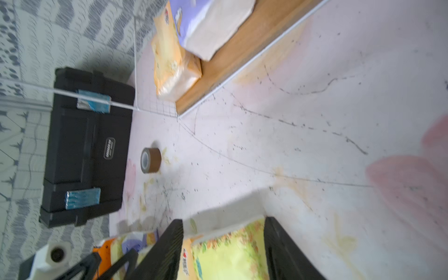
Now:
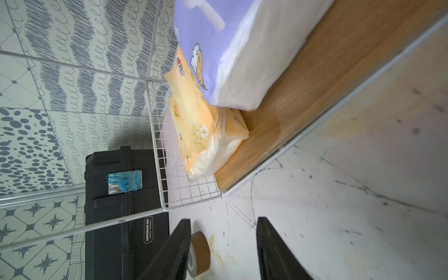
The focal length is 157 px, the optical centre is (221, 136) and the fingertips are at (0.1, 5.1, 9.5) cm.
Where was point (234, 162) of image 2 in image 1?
[189, 93]
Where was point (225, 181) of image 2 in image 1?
[182, 107]
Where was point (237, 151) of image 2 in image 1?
[193, 86]
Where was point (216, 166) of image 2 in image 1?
[178, 92]
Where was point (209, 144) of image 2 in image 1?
[175, 72]
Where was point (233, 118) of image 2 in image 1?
[194, 62]
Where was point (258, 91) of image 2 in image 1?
[209, 49]
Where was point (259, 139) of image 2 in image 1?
[205, 79]
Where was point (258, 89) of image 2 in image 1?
[210, 48]
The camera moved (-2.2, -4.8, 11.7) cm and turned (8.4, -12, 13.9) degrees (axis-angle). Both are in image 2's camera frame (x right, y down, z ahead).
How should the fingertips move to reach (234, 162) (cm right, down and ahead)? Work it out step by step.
Match in image 1: (189, 93)
Lens distortion: small, but non-square pixels can throw off triangulation
Depth by eye: about 17.9 cm
Right of the camera: about 1.4 cm
Down from the camera: about 2.7 cm
From the fingertips = (right, down, depth) - fingertips = (1.4, 2.7, 17.9) - (0.1, 5.1, 9.5) = (1.3, -2.4, 8.4) cm
Would closing now pinch that exact spot? no
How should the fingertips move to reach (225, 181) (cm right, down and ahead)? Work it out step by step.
Match in image 1: (182, 107)
Lens distortion: small, but non-square pixels can throw off triangulation
Depth by eye: about 19.3 cm
Right of the camera: about 0.5 cm
Down from the camera: about 5.1 cm
From the fingertips = (right, down, depth) - fingertips = (0.5, 5.1, 19.3) - (0.1, 5.1, 9.5) = (0.4, 0.0, 9.8) cm
Would closing now pinch that exact spot? no
